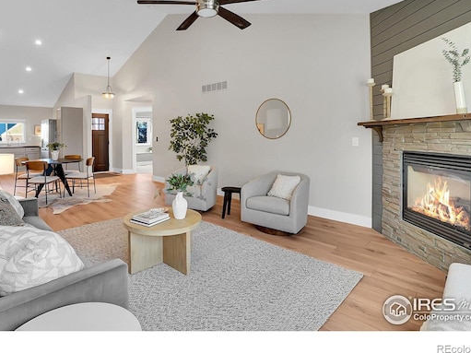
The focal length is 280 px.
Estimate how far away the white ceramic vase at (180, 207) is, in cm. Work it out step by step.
Endpoints: (179, 191), (179, 220)
Physical size ≈ 27.3 cm
Size in pixels = 220 − 191 = 29 px
Depth = focal length × physical size ÷ size in pixels = 280 × 27.3 ÷ 29 = 263.6 cm
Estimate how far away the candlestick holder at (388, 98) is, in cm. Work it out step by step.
Endpoints: (388, 87), (385, 118)
Physical size ≈ 36.5 cm
Size in pixels = √((388 − 385)² + (118 − 87)²) = 31 px
Depth = focal length × physical size ÷ size in pixels = 280 × 36.5 ÷ 31 = 329.7 cm
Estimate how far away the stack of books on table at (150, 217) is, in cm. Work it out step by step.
Endpoints: (131, 222), (167, 210)
Physical size ≈ 34.9 cm
Size in pixels = √((167 − 131)² + (222 − 210)²) = 38 px
Depth = focal length × physical size ÷ size in pixels = 280 × 34.9 ÷ 38 = 257.2 cm
